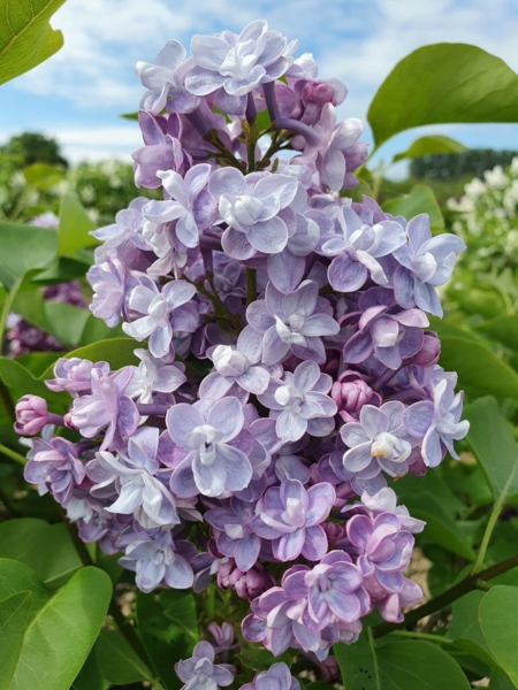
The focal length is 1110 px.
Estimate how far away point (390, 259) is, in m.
0.324
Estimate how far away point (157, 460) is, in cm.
31.0
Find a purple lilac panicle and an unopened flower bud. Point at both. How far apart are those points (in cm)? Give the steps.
Purple lilac panicle: at (254, 360), depth ≈ 31.6 cm
Unopened flower bud: at (352, 395), depth ≈ 30.8 cm
Difference in the image plane ≈ 2.9 cm
Depth difference = 31.6 - 30.8 = 0.8 cm
Distance = sqrt(difference in the image plane^2 + depth difference^2) = sqrt(2.9^2 + 0.8^2) = 3.0 cm
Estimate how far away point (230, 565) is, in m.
0.319
